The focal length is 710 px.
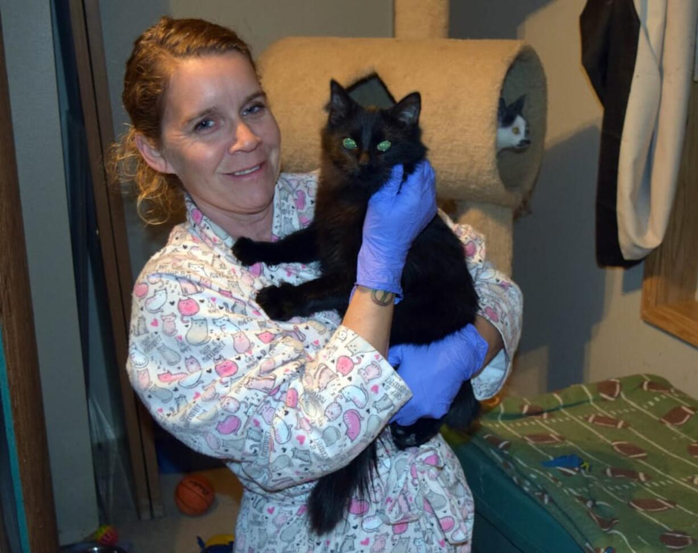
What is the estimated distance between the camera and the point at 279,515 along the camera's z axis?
1278mm

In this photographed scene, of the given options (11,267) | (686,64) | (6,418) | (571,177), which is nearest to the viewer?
(6,418)

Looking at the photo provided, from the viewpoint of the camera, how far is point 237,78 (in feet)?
4.06

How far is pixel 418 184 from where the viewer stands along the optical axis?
1.33 meters

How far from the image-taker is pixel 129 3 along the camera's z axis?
275cm

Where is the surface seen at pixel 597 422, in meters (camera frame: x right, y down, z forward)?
(0.71, 0.42, 2.03)

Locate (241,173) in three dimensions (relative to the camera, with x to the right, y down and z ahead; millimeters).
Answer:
(-192, -184, 1277)

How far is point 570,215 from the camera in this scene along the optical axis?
8.98ft

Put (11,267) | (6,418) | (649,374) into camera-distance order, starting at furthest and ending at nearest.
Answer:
(649,374)
(11,267)
(6,418)

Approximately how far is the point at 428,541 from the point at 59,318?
159 cm

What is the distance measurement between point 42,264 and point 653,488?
194 centimetres

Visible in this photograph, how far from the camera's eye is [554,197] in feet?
9.31

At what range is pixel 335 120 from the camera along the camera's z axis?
60.4 inches

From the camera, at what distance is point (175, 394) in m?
1.10

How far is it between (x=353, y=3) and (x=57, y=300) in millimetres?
1653

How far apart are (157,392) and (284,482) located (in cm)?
24

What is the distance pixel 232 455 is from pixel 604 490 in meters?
1.02

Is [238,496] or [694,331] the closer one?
[694,331]

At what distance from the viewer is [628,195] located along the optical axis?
2031mm

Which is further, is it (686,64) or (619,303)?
(619,303)

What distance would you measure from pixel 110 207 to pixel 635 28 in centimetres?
175

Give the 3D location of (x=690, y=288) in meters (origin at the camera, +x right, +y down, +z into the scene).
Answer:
(1.09, 0.04, 2.27)

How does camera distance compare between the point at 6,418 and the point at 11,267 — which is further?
the point at 11,267
